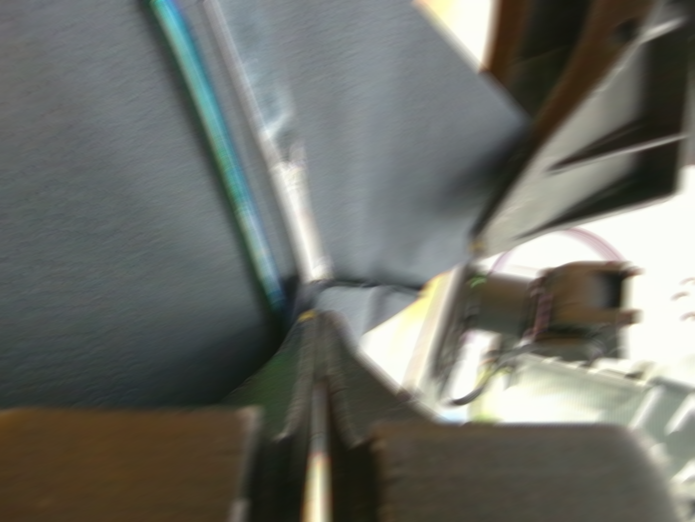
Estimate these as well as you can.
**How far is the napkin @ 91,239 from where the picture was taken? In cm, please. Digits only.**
7.5

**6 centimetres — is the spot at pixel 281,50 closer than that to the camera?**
nope

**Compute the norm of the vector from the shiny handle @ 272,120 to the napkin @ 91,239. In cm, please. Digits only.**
5.4

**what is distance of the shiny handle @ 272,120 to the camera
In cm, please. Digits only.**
11.3

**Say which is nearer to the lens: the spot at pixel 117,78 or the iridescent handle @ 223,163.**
spot at pixel 117,78

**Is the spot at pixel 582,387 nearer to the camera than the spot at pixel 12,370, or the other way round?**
spot at pixel 12,370

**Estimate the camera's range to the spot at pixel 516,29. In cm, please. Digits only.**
18.3

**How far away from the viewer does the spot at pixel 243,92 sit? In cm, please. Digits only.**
10.1

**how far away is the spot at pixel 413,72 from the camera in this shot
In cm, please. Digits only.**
13.6

